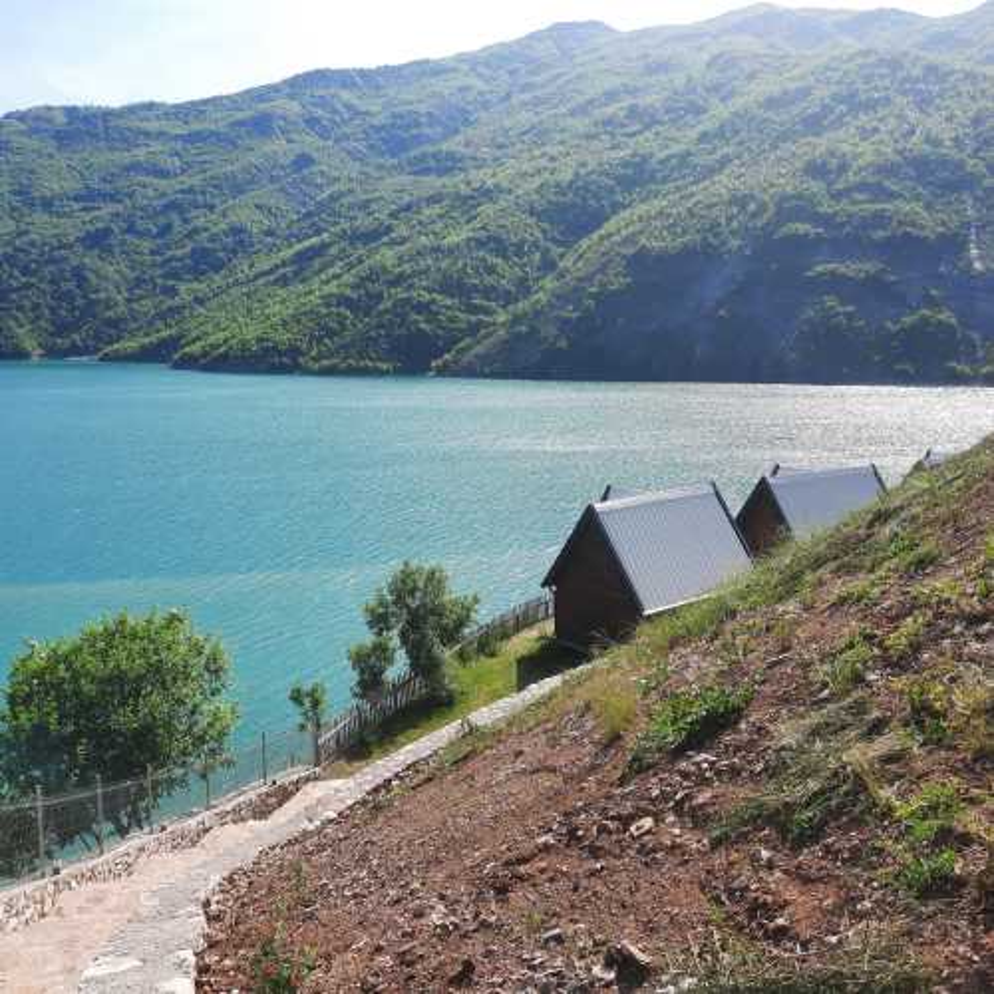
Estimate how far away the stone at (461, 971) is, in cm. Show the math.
Endpoints: (472, 958), (452, 987)
Actual span: about 27.2 cm
Span in pixels = sqrt((472 - 452)^2 + (987 - 958)^2) = 35 px
Focal length: about 970 px
Depth = focal length * actual span / span in pixels = 970 * 27.2 / 35 = 753.8 cm
